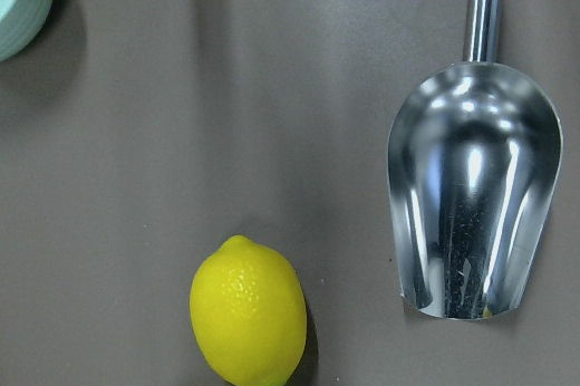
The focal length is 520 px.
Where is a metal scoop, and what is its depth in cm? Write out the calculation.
Location: (474, 136)
Edge pixels: (388, 159), (559, 159)
Size in the image = 559 - 388 = 171 px
True size ~ 9.5 cm
Distance from the camera = focal length * true size / size in the image = 520 * 9.5 / 171 = 28.9 cm
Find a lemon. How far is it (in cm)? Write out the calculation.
Location: (249, 315)
Edge pixels: (221, 376), (276, 252)
Size in the image = sqrt((276 - 221)**2 + (376 - 252)**2) = 136 px
True size ~ 7.6 cm
Distance from the camera = focal length * true size / size in the image = 520 * 7.6 / 136 = 29.1 cm
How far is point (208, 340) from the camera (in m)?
0.282
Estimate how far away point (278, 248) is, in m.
0.338
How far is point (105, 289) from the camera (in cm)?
34.8
